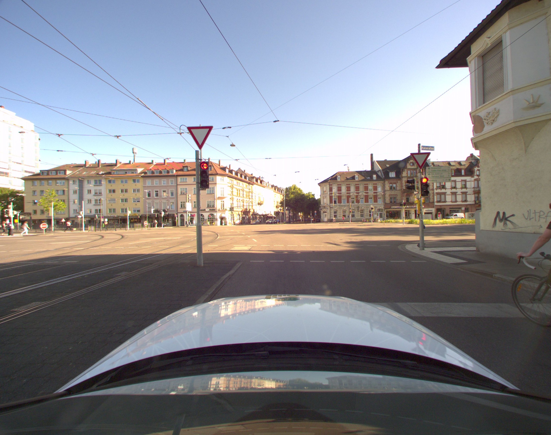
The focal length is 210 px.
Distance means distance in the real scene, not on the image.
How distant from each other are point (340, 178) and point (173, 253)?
55.0m

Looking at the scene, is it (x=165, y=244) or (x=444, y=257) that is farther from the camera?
(x=165, y=244)

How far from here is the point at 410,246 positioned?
10043mm

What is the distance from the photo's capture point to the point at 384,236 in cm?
1443

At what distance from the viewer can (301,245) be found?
1065 centimetres

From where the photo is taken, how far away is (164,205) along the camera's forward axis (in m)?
58.5

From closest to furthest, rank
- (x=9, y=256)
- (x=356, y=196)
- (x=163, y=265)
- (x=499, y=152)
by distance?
(x=163, y=265) → (x=499, y=152) → (x=9, y=256) → (x=356, y=196)

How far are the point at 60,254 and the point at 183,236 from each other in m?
8.37

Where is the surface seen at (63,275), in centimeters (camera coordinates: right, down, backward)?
(-569, 154, -542)

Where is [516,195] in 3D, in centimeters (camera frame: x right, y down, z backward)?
(736, -62, -641)

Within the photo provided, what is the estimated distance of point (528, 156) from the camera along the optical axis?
6.07 meters

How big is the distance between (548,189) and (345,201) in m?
53.9

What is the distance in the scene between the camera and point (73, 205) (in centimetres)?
5866

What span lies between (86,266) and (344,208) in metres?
56.4

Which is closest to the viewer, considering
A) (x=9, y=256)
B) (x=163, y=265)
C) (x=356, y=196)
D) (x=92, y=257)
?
(x=163, y=265)

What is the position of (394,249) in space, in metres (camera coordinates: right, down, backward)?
(5.26, 1.49, -9.45)

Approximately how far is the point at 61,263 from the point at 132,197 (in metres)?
62.0

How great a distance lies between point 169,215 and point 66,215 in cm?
3030

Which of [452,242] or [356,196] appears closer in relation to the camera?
[452,242]

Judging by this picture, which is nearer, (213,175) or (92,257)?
(92,257)

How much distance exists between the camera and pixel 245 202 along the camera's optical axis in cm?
7079

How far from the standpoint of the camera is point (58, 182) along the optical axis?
5890 cm

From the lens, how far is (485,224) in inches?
292
